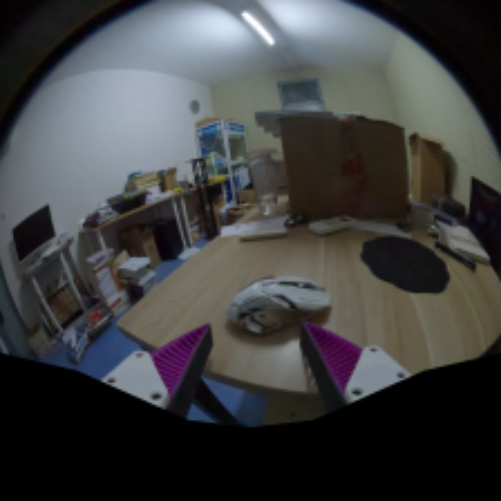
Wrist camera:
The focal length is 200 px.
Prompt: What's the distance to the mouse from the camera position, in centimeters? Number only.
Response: 20.5

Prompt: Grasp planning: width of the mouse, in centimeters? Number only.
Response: 5.9

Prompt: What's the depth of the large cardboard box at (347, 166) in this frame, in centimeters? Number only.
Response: 47.1

